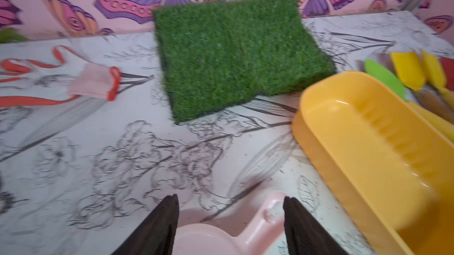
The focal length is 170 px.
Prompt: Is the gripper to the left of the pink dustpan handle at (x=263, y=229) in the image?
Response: yes

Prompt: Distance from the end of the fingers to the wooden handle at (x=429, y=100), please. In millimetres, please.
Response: About 444 millimetres from the wooden handle at (x=429, y=100).

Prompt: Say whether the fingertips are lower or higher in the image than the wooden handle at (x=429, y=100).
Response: The fingertips are lower in the image.

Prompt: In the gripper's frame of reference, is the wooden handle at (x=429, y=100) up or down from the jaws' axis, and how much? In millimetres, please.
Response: The gripper should go 40 millimetres down.

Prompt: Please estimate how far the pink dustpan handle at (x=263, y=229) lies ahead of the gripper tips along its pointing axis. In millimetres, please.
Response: Still 49 millimetres.

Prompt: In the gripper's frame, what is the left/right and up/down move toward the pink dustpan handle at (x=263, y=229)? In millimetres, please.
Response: It's 36 millimetres right and 108 millimetres down.

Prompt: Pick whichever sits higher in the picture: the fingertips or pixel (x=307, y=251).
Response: The fingertips are higher in the picture.

